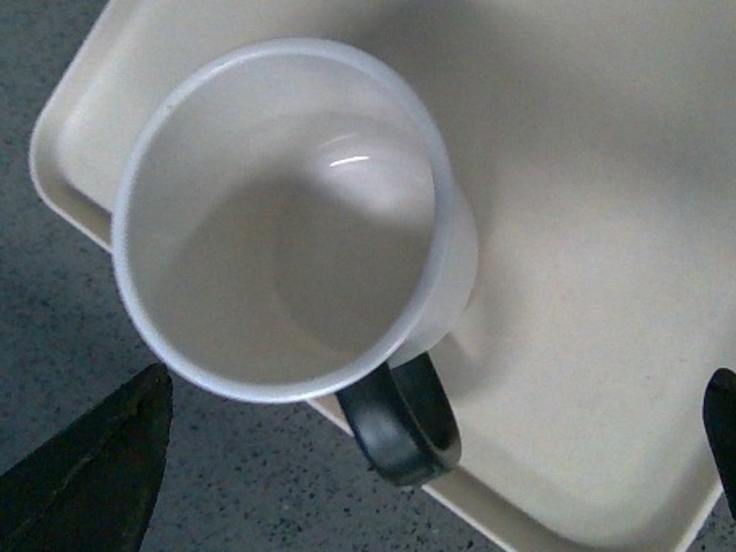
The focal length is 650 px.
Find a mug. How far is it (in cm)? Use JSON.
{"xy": [297, 250], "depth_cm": 24.7}
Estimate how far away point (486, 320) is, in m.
0.222
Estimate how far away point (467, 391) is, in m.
0.220
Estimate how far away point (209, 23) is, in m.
0.278
